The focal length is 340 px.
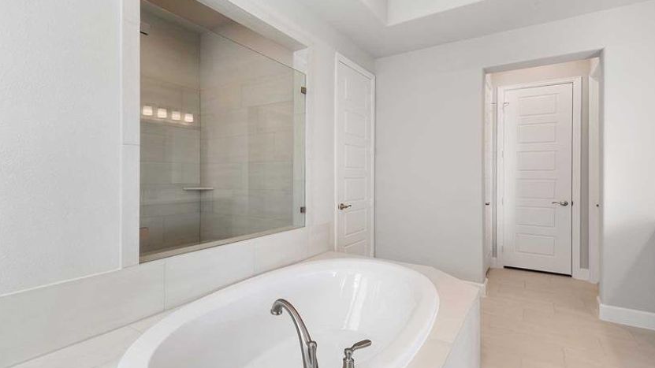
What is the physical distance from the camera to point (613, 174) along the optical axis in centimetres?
280

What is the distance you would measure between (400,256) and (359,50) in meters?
2.10

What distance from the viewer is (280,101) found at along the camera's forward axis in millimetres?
2475

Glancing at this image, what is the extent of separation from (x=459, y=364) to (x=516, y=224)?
11.1ft

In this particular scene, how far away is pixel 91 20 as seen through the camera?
3.95 feet

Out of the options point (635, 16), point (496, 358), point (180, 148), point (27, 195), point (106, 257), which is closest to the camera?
point (27, 195)

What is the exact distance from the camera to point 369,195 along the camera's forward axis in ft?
11.8

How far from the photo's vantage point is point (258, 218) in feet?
7.51

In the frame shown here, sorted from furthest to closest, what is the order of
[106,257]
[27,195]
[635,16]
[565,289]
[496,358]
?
[565,289], [635,16], [496,358], [106,257], [27,195]

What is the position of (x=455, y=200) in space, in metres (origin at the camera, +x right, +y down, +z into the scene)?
(1.18, 0.15, 3.36)

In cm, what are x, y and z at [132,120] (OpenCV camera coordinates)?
(-82, -27, 135)

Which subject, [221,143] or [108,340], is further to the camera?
[221,143]

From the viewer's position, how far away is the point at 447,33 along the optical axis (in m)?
3.13

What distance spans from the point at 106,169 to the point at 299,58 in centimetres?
173

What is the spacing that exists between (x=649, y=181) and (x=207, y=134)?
123 inches

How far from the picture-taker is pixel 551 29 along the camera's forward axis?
9.77ft

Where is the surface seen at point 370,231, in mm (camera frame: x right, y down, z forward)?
(414, 484, 3619)

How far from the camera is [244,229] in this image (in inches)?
85.4

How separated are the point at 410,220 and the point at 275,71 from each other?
2020 mm

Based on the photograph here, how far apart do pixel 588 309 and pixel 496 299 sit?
25.9 inches

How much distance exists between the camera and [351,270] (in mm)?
2201

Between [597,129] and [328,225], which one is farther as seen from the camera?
[597,129]
